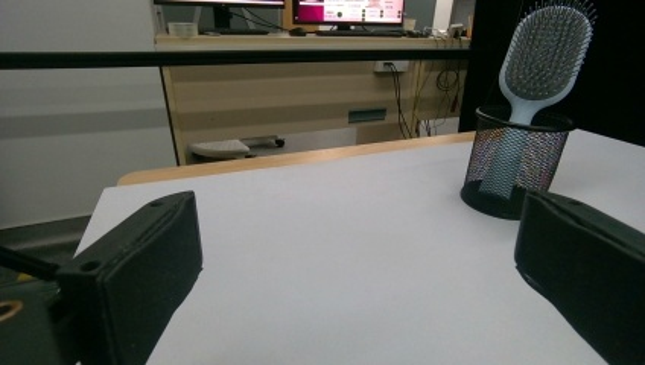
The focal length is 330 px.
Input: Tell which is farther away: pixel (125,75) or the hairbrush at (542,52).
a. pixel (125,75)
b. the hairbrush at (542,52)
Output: a
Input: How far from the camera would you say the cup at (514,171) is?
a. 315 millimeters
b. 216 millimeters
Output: a
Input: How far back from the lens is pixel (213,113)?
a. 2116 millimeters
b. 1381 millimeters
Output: b
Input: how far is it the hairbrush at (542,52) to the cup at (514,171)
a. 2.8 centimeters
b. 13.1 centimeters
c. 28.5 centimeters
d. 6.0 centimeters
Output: b
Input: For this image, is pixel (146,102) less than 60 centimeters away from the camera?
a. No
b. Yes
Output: a
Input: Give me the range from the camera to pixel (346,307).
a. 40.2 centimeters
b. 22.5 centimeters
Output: b
